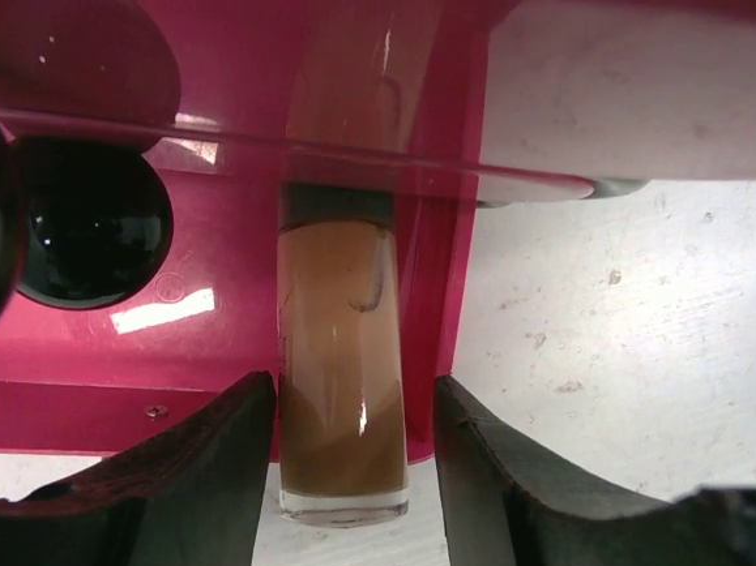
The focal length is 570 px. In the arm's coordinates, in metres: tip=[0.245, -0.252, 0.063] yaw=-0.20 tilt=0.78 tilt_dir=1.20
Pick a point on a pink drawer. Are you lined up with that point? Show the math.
Pink drawer: pixel (212, 352)
Where the gripper would land, going straight down: (350, 384)
Gap right in the image: about -0.042 m
Gap up in the image: about 0.001 m
Image right, in the arm's axes = (cos(yaw), sin(yaw)) = (cos(-0.20), sin(-0.20)) = (0.980, -0.199)
Image up, in the arm's axes = (-sin(yaw), cos(yaw)) = (0.199, 0.980)
Move = gap right * image right + gap up * image up = -0.042 * (0.980, -0.199) + 0.001 * (0.199, 0.980) = (-0.041, 0.009) m
Target = tip + move = (0.245, -0.252) + (-0.041, 0.009) = (0.204, -0.243) m
Length of the move = sqrt((-0.041)^2 + 0.009^2) = 0.042 m
Lined up (within 0.02 m)? 0.042 >= 0.02, so no
